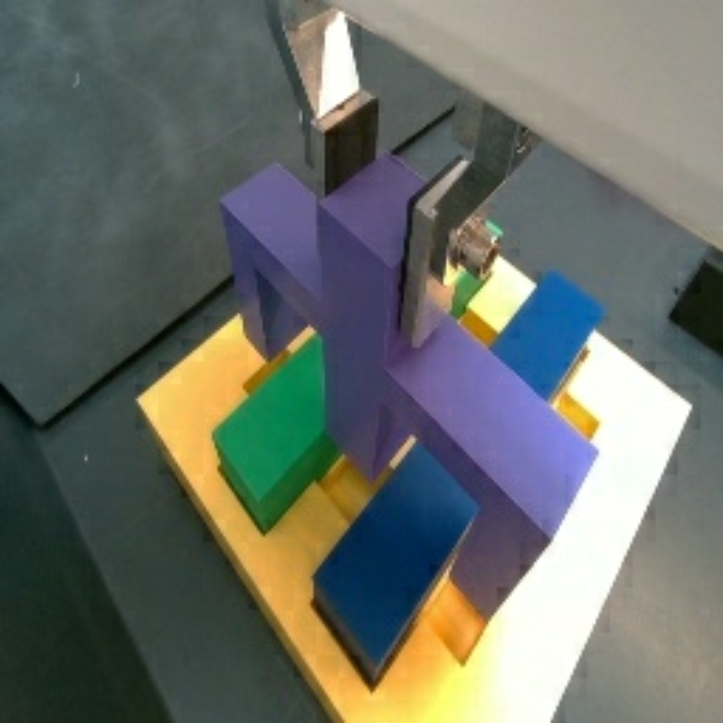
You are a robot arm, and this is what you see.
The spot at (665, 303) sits 14.7 inches from the camera.
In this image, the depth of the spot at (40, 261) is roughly 11.5 inches.
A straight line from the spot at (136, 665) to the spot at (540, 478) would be 8.6 inches long.
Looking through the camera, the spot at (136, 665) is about 9.1 inches away.
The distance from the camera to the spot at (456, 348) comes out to 6.0 inches.
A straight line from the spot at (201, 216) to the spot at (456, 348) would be 10.4 inches long.
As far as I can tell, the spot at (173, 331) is 13.6 inches from the camera.
